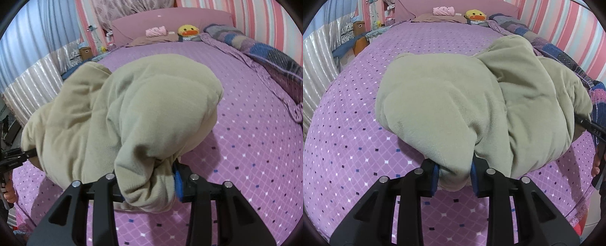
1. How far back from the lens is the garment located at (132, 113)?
7.6 centimetres
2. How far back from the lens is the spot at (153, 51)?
86.9 centimetres
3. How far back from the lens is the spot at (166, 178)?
8.4 centimetres
